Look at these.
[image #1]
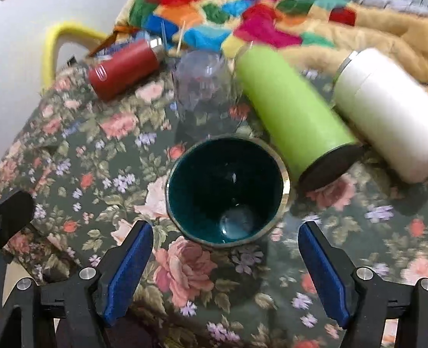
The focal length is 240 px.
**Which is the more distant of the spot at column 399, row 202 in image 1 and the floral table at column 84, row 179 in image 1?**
the floral table at column 84, row 179 in image 1

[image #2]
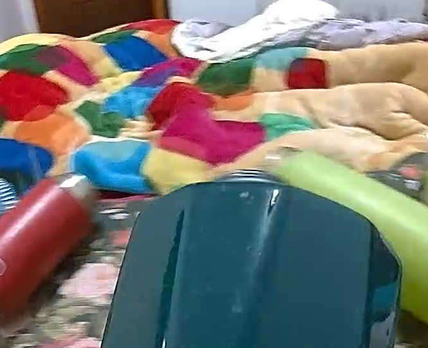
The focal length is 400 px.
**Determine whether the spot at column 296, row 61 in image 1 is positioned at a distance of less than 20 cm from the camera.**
no

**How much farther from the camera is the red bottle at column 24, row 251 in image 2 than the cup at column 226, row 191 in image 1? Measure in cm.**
6.2 cm

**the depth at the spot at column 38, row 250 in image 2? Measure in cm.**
26.0 cm

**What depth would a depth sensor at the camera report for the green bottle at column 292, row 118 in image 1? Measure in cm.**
19.3 cm

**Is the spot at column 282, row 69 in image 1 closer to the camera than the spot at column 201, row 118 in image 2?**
yes

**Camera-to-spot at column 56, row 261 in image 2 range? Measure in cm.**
27.6 cm

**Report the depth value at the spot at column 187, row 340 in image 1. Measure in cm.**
28.3 cm

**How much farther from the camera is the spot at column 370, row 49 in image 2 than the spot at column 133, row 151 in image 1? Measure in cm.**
41.3 cm

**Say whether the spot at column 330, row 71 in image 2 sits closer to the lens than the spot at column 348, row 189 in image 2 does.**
no

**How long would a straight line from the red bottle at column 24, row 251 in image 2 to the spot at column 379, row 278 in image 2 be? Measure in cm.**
24.6 cm

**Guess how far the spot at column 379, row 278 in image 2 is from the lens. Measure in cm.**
7.4 cm

